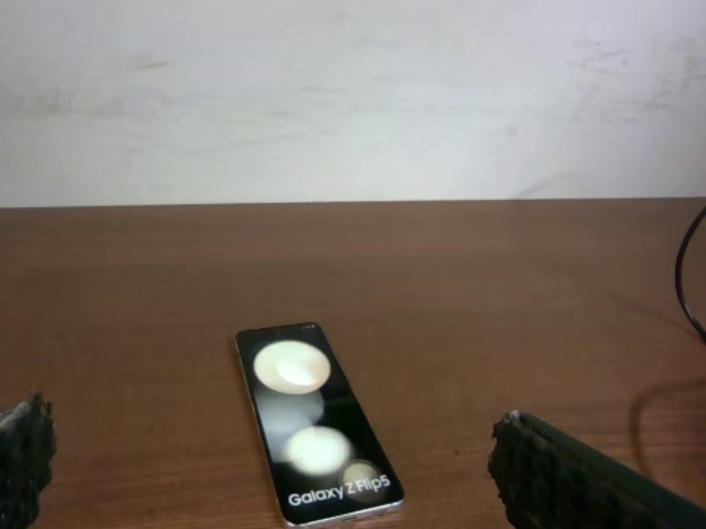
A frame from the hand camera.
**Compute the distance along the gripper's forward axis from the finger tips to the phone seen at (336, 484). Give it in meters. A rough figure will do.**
About 0.12 m.

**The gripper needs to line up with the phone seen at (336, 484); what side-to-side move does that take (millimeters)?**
For the phone seen at (336, 484): 31 mm to the right.

